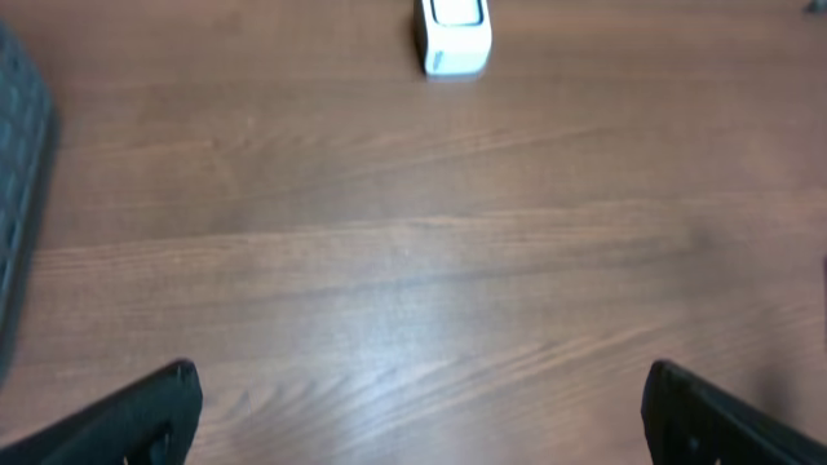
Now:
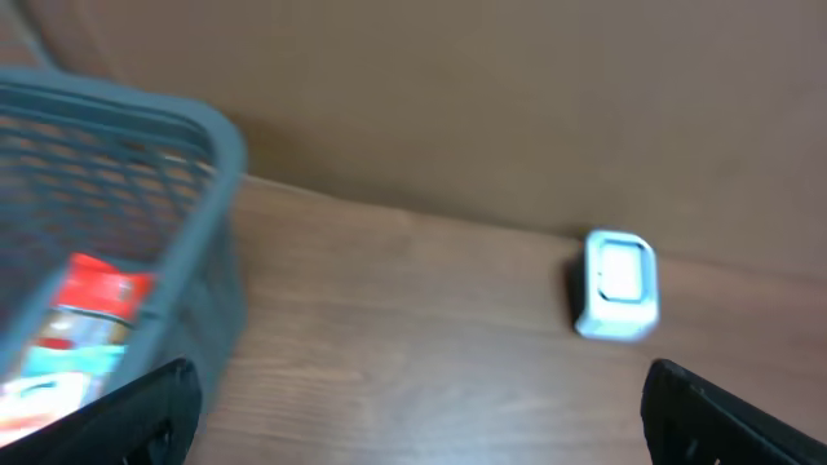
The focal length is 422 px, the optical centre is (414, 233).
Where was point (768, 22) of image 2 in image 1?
out of view
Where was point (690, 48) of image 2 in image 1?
out of view
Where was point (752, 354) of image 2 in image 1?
[585, 71]
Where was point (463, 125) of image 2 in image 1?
out of view
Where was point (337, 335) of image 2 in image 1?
[176, 112]
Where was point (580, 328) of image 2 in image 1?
[427, 66]
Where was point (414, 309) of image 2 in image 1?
[255, 77]
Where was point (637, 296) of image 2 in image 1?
[475, 19]
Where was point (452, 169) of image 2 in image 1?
out of view
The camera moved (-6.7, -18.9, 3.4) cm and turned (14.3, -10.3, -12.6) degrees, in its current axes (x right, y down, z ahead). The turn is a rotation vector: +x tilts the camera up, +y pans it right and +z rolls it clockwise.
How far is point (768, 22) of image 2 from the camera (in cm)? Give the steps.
Same point in image 1: out of view, so can't triangulate
Depth ~ 37.8 cm
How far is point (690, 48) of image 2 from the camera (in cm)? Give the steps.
Same point in image 1: out of view, so can't triangulate
Depth ~ 40.5 cm
